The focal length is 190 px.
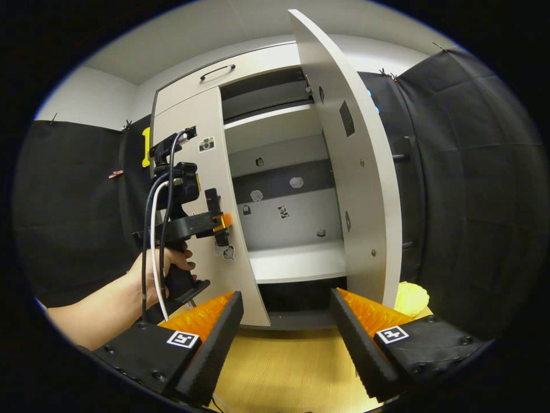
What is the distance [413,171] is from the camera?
1.605ft

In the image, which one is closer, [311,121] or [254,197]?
[311,121]

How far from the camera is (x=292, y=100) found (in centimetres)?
44.9

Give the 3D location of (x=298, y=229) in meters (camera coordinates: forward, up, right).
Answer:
(0.475, -0.067, 0.061)

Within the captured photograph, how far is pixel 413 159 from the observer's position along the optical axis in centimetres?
48.6

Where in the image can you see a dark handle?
(215, 72)

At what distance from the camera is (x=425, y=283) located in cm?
48.4

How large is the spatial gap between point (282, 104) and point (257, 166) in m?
0.230

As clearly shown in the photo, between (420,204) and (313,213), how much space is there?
41.4 cm

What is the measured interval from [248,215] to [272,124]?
0.899ft

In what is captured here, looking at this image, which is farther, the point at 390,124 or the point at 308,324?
the point at 390,124

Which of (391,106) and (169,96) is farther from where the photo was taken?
(391,106)

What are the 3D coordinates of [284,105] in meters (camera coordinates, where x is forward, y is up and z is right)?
(0.467, 0.339, 0.025)

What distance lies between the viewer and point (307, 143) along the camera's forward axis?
0.450m

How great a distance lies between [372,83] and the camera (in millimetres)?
493

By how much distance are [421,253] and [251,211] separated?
64.2 centimetres

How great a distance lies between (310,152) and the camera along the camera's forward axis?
1.485 feet

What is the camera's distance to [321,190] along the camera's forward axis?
458mm
